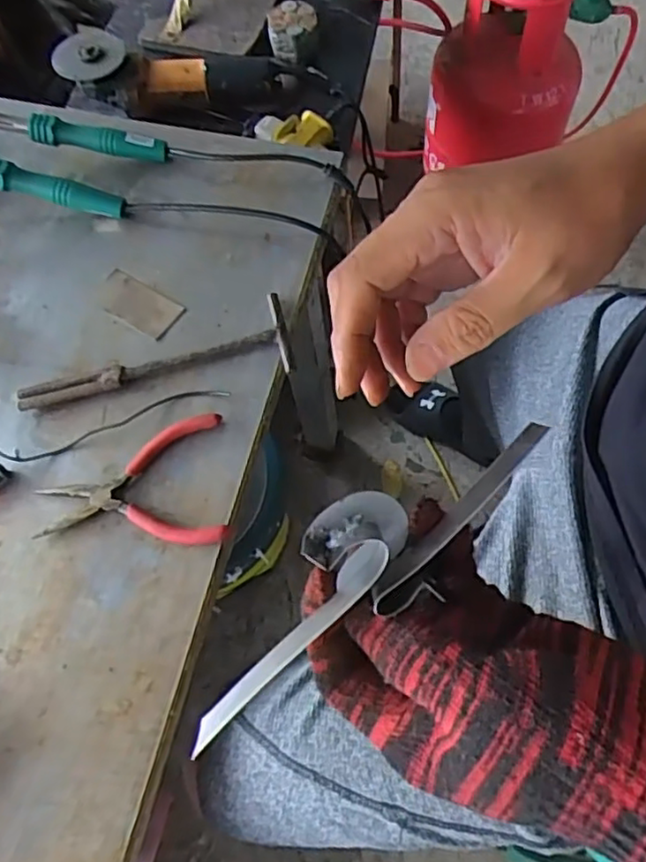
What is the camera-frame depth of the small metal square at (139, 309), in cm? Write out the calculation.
Edge pixels: (104, 283), (175, 323)
Real size across the line of sight ≈ 7.2 cm
Apparent size = √((175 - 104)² + (323 - 283)²) = 81 px
Focal length ≈ 640 px
Distance from the camera = focal length · real size / apparent size = 640 · 7.2 / 81 = 56.9 cm
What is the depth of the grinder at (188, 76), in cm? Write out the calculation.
Edge pixels: (51, 59), (269, 95)
Real size across the line of sight ≈ 30.6 cm
Apparent size = √((269 - 51)² + (95 - 59)²) = 221 px
Distance from the camera = focal length · real size / apparent size = 640 · 30.6 / 221 = 88.6 cm
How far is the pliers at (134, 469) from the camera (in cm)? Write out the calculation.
Edge pixels: (37, 535), (227, 533)
Real size across the line of sight ≈ 14.6 cm
Apparent size = √((227 - 37)² + (535 - 533)²) = 190 px
Distance from the camera = focal length · real size / apparent size = 640 · 14.6 / 190 = 49.2 cm
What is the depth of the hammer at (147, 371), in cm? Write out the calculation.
Edge pixels: (15, 395), (289, 350)
Real size across the line of sight ≈ 23.6 cm
Apparent size = √((289 - 15)² + (395 - 350)²) = 278 px
Distance from the camera = focal length · real size / apparent size = 640 · 23.6 / 278 = 54.3 cm
